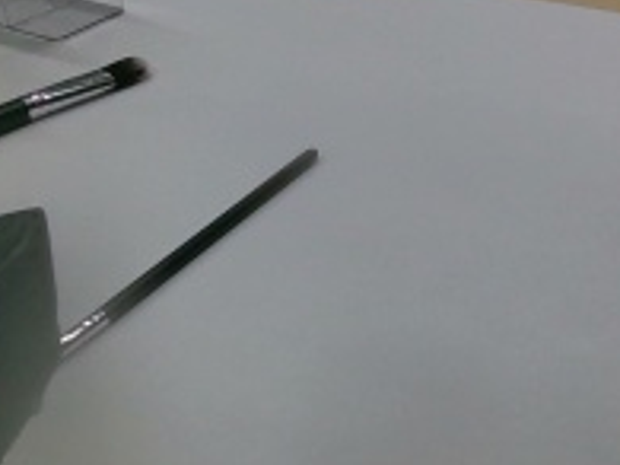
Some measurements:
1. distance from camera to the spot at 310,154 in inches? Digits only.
11.3
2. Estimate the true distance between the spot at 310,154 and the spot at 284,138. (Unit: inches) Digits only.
0.8
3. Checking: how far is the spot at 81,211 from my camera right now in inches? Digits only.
10.6
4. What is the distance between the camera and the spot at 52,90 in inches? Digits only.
13.1
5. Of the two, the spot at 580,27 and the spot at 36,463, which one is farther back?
spot at 580,27
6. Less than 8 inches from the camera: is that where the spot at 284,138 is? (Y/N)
N
